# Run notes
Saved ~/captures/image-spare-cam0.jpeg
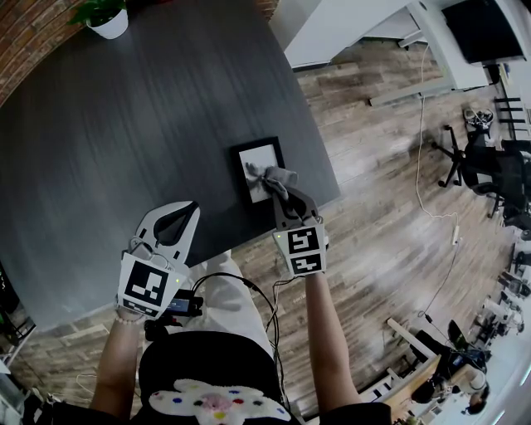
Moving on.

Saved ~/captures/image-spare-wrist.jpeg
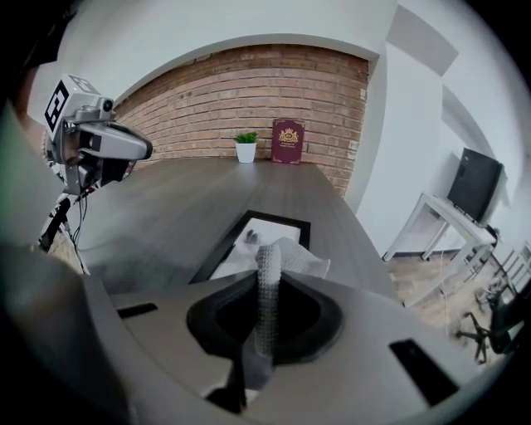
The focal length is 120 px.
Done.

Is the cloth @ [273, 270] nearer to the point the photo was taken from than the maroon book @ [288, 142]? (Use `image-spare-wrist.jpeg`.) yes
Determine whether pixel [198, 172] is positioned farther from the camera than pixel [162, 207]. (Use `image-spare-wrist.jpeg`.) yes
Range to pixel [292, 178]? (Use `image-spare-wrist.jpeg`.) The camera is separated from pixel [292, 178] by 43.2 cm.
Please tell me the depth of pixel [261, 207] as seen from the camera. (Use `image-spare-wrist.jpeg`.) The scene depth at pixel [261, 207] is 25.5 cm.
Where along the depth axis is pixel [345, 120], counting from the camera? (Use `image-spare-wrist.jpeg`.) The camera sees pixel [345, 120] at a depth of 53.9 cm.
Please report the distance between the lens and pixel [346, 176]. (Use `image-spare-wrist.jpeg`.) The distance from the camera to pixel [346, 176] is 69.5 cm.
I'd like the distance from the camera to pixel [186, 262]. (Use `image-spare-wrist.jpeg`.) The distance from the camera to pixel [186, 262] comes out to 13.6 cm.
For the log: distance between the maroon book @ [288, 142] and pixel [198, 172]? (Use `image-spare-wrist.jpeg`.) The maroon book @ [288, 142] and pixel [198, 172] sit about 44.8 cm from each other.
